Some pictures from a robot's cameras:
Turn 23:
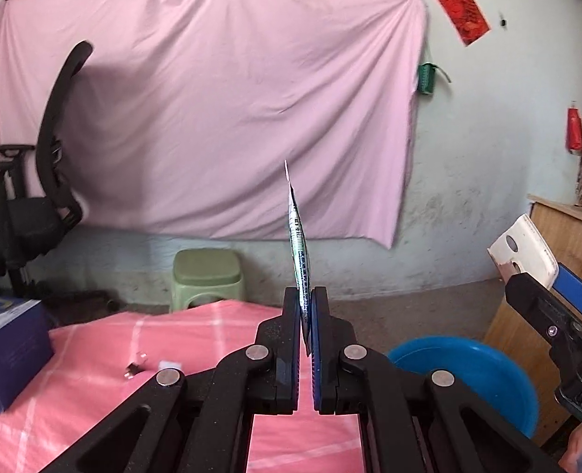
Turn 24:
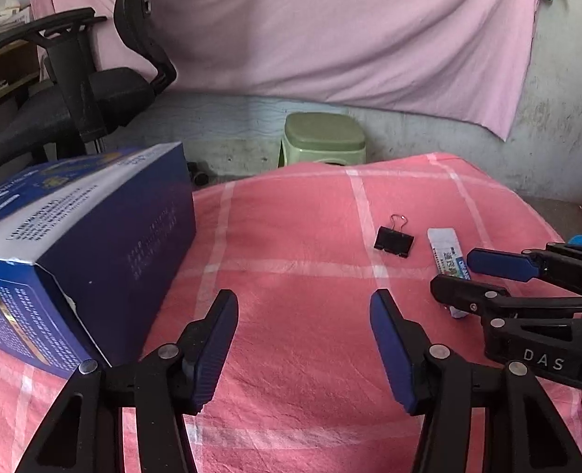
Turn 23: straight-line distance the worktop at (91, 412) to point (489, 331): 88.6 centimeters.
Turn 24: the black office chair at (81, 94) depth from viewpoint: 35.0 centimeters.
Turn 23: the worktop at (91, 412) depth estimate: 17.7 centimeters.
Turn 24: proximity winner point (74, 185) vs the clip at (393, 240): Point (74, 185).
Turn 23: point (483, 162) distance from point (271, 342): 162.7 centimeters.
